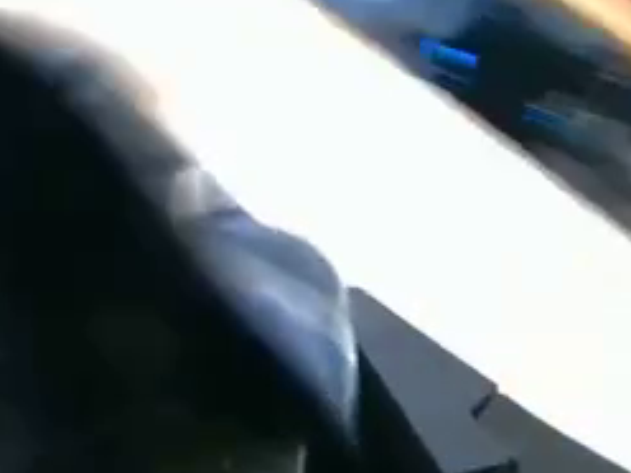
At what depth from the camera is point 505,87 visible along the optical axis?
286.8 cm

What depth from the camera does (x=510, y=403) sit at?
0.247ft

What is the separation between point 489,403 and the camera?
7.5cm

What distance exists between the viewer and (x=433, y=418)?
0.07m
